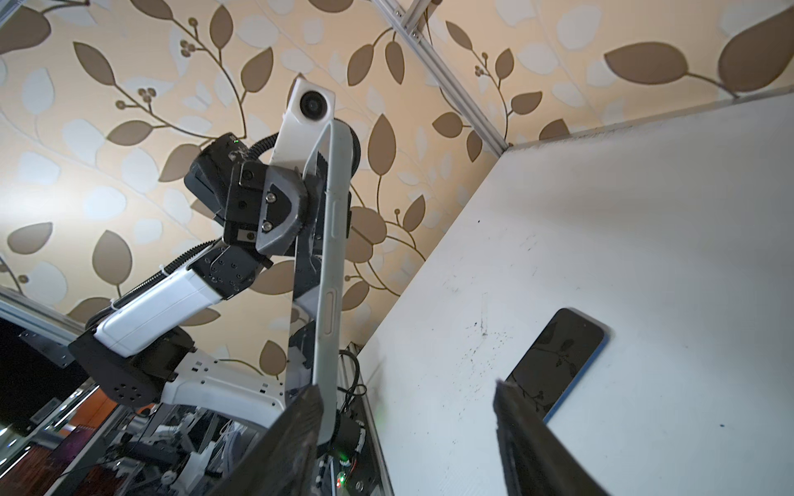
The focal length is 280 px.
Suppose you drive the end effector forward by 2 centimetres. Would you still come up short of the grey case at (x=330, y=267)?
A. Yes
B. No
A
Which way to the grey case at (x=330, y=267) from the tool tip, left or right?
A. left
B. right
A
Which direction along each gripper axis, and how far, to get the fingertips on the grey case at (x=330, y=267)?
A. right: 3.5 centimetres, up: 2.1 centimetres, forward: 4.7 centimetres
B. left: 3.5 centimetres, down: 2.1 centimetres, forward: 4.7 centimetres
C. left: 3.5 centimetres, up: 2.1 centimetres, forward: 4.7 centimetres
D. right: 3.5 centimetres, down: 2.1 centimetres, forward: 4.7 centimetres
C
